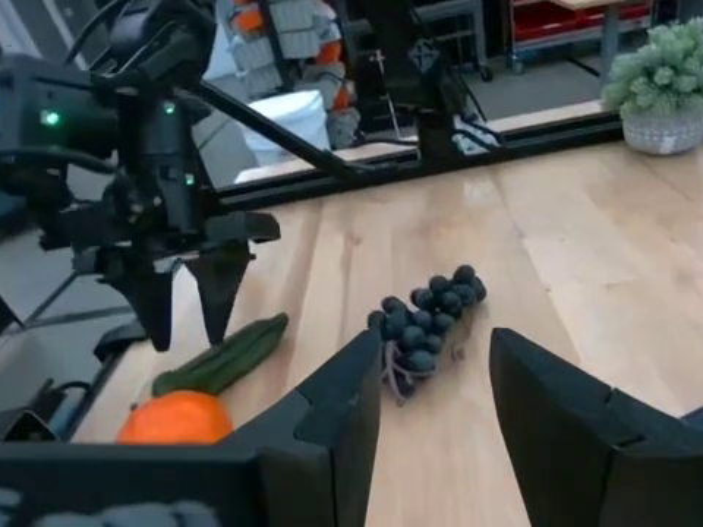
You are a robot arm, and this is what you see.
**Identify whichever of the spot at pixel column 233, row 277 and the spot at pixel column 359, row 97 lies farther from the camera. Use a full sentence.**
Seen from the camera, of the spot at pixel column 233, row 277 and the spot at pixel column 359, row 97 the further one is the spot at pixel column 359, row 97.

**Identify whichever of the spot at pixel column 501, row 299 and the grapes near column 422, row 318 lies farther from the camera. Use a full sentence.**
Seen from the camera, of the spot at pixel column 501, row 299 and the grapes near column 422, row 318 the further one is the spot at pixel column 501, row 299.

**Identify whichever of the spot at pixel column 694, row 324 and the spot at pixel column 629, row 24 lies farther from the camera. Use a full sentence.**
Seen from the camera, of the spot at pixel column 694, row 324 and the spot at pixel column 629, row 24 the further one is the spot at pixel column 629, row 24.

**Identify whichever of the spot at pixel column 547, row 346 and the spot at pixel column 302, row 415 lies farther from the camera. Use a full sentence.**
Seen from the camera, of the spot at pixel column 547, row 346 and the spot at pixel column 302, row 415 the further one is the spot at pixel column 547, row 346.

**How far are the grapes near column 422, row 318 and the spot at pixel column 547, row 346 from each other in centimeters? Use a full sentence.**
The direct distance between the grapes near column 422, row 318 and the spot at pixel column 547, row 346 works out to 10.1 cm.

